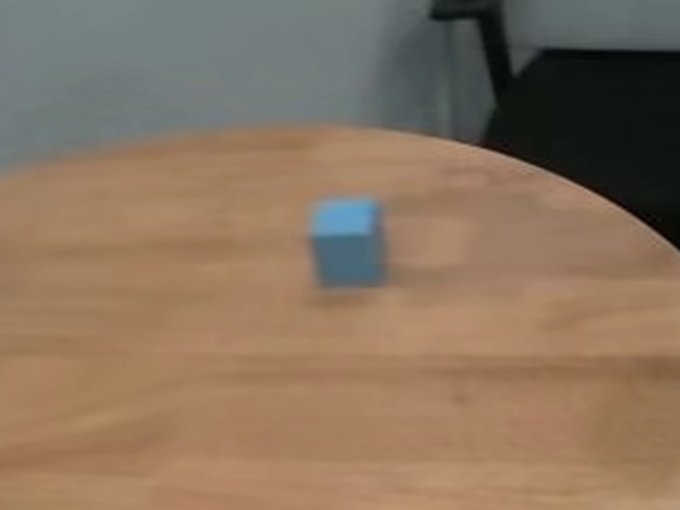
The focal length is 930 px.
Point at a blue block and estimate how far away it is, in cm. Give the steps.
Pixel: (343, 225)
Opposite edges: (347, 199), (347, 286)
Size in the image = 286 - 199 = 87 px
Real size ≈ 4.1 cm
Distance = focal length · real size / size in the image = 930 · 4.1 / 87 = 43.8 cm
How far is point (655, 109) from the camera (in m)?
1.226
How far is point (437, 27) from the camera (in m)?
1.429
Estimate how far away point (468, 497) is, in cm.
32.5
